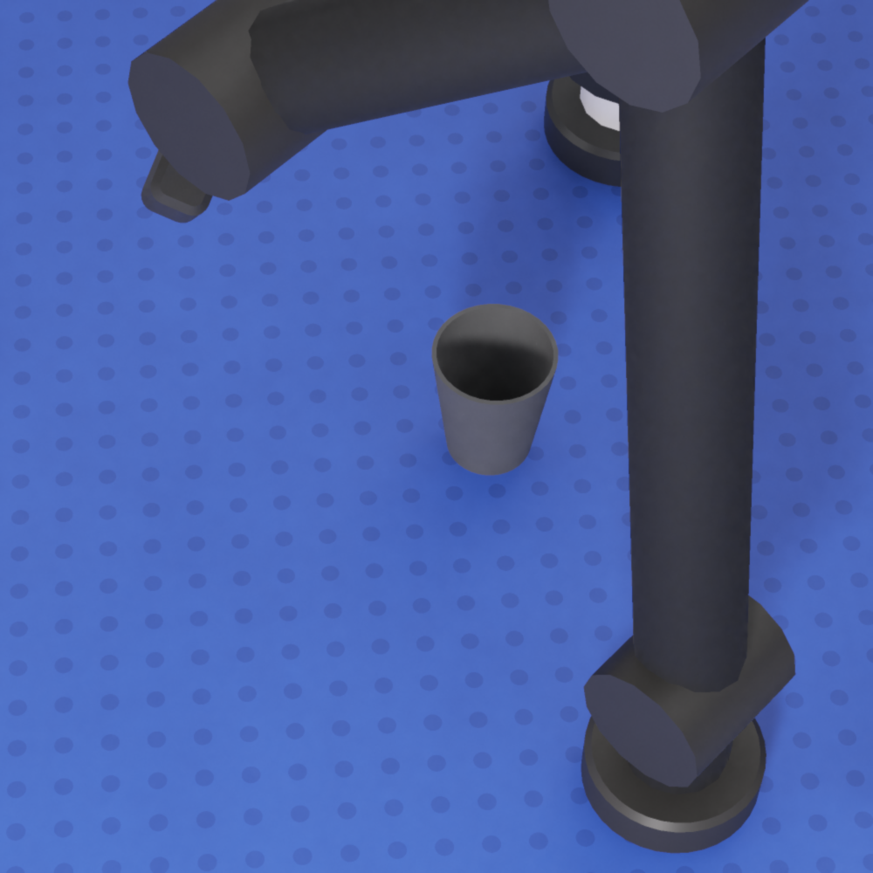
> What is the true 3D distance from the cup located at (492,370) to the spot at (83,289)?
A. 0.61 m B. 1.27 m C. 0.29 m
C. 0.29 m
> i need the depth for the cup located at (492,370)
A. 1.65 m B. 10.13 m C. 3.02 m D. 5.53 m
A. 1.65 m
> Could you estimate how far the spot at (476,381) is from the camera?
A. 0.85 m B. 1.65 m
B. 1.65 m
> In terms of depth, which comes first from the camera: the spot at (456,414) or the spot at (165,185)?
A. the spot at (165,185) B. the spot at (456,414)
A. the spot at (165,185)
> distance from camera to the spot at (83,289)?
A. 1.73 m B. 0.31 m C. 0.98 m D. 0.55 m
A. 1.73 m
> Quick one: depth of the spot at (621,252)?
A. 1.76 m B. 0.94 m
A. 1.76 m
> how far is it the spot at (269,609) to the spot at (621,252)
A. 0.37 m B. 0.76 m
A. 0.37 m
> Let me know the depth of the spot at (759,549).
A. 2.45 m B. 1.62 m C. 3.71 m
B. 1.62 m
